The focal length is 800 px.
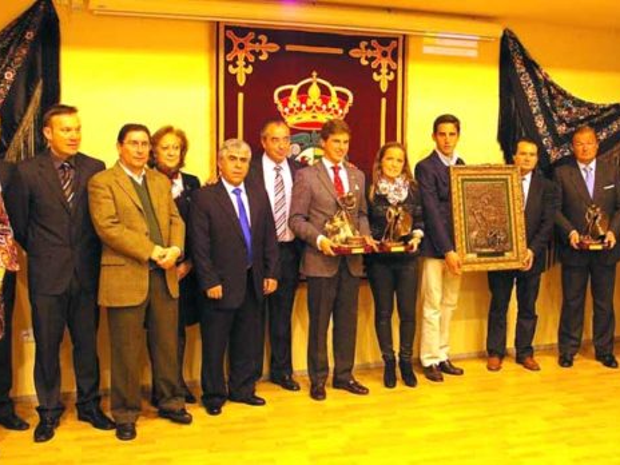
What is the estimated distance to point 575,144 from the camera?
5.05m

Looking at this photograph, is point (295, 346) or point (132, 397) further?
point (295, 346)

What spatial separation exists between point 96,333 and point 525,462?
2206 mm

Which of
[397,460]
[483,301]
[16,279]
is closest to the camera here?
[397,460]

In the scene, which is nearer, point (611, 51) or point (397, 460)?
point (397, 460)

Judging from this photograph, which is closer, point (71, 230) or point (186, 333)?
point (71, 230)

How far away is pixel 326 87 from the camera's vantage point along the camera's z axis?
486 cm

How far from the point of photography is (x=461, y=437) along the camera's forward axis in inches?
150

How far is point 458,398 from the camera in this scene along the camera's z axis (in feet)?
14.5

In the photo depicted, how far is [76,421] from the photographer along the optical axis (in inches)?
159

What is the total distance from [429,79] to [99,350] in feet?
8.60

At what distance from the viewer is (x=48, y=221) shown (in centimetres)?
373

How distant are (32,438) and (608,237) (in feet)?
11.3

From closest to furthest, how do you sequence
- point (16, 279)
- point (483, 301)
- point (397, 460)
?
point (397, 460) < point (16, 279) < point (483, 301)

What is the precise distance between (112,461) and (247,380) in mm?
969

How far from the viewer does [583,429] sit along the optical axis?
390 centimetres

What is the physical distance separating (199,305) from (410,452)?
1.35 meters

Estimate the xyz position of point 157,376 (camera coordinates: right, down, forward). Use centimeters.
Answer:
(-75, 71, 400)

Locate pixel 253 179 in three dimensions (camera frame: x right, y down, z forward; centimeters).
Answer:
(-30, -28, 430)

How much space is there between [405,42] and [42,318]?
2742mm

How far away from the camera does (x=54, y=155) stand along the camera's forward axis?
149 inches

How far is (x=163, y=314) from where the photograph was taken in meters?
3.92

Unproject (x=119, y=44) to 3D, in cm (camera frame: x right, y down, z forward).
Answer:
(-105, -104, 449)
